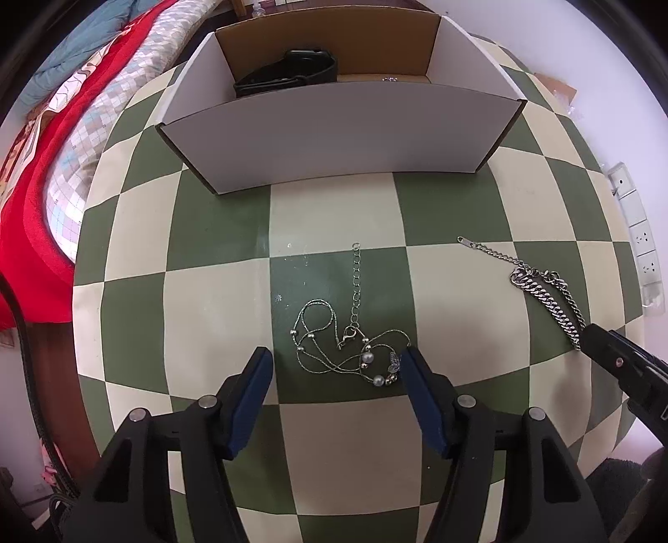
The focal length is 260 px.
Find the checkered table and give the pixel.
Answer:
(217, 301)

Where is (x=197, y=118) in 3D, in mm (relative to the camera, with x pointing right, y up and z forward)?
(-59, 71, 81)

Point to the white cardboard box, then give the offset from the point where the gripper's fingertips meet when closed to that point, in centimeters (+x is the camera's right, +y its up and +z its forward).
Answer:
(334,125), offset (-0.1, 10.7, -2.9)

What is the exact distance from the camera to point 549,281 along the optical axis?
0.409 feet

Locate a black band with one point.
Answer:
[288,75]

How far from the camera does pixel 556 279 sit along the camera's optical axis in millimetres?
124

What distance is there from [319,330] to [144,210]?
0.16 m

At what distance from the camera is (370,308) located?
0.13 m

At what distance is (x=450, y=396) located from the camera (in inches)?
3.02

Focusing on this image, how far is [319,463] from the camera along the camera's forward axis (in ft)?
0.37

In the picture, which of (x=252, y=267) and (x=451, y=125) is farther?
(x=252, y=267)

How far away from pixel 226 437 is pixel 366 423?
79 millimetres

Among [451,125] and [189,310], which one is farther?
[189,310]

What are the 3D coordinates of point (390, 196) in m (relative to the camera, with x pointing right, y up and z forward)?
(0.032, 0.050, 0.140)

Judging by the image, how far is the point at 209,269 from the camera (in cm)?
13.6

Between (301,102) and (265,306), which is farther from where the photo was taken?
(265,306)

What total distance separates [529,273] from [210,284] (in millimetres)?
193

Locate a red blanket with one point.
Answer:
(33, 200)

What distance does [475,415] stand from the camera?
0.06 metres

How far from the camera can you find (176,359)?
12.7 centimetres

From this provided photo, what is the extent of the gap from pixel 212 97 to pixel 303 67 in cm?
7.4
